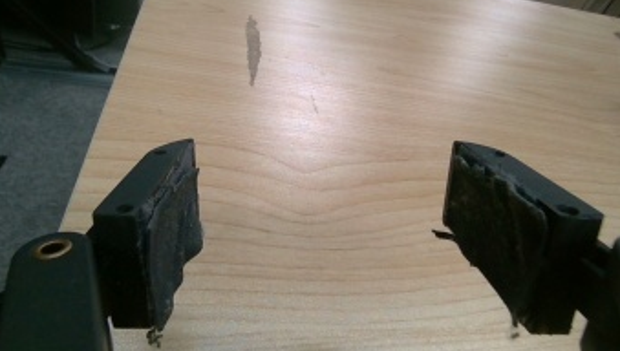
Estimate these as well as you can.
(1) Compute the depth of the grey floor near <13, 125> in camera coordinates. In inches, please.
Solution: 38.3 in
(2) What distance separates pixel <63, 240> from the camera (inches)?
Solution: 2.5 in
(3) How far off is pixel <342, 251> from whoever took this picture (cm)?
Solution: 15.4 cm
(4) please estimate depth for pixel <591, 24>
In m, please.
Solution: 0.510 m
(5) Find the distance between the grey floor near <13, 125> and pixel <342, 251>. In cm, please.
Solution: 114.4 cm
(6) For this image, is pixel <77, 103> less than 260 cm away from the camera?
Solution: yes
